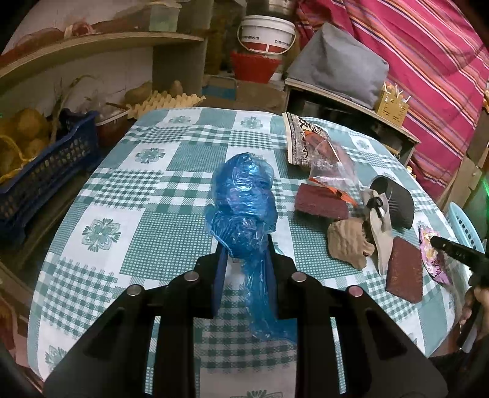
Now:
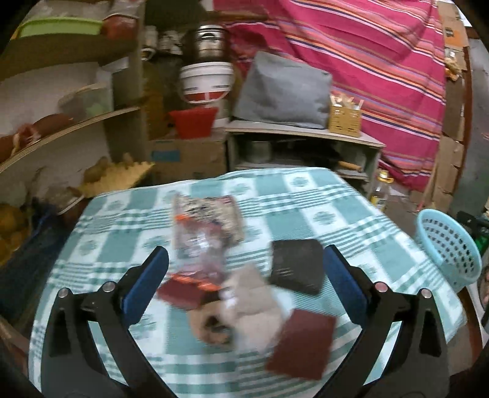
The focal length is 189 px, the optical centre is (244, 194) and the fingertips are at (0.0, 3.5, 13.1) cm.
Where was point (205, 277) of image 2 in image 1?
[343, 191]
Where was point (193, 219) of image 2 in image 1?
[321, 138]
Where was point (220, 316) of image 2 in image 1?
[373, 225]
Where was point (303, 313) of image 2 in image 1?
[404, 241]
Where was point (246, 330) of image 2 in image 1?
[380, 246]
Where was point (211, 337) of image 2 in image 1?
[366, 248]
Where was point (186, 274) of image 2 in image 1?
[325, 184]
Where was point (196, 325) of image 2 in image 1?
[351, 235]
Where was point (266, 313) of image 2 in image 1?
[387, 234]
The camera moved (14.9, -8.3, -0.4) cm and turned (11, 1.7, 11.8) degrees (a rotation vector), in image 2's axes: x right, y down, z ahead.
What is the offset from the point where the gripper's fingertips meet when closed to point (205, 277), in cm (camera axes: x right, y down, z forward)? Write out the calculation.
Match in image 1: (343, 191)
Lens distortion: too large to triangulate
Depth by eye: about 19.6 cm
Right of the camera: about -4.4 cm
Down from the camera: about 9.4 cm
Offset = (right, down, depth) - fingertips = (-4.4, 9.4, 19.6) - (0.0, 3.5, 13.1) = (-4.4, 5.9, 6.5) cm
Between the fingers? no
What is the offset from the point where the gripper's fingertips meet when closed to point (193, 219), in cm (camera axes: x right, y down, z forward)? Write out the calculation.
Match in image 1: (321, 138)
Lens distortion: small
Corrected for the turn = (321, 138) rotated by (-11, -1.7, -11.8) degrees = (303, 163)
Disparity in x = 303 - 193 = 110 px
Pixels from centre = 303 - 244 = 59 px
Depth = (focal length * move right - pixels from centre * move ahead) / disparity = (189 * 14.9 - 59 * (-0.4)) / 110 = (2816.1 - (-23.6)) / 110 = 2839.7 / 110 = 25.8 cm
Right of the camera: about -7.2 cm
Down from the camera: about 3.5 cm
Offset = (right, down, depth) - fingertips = (-7.2, 3.5, 25.8) - (0.0, 3.5, 13.1) = (-7.2, 0.0, 12.7) cm
Between the fingers? no
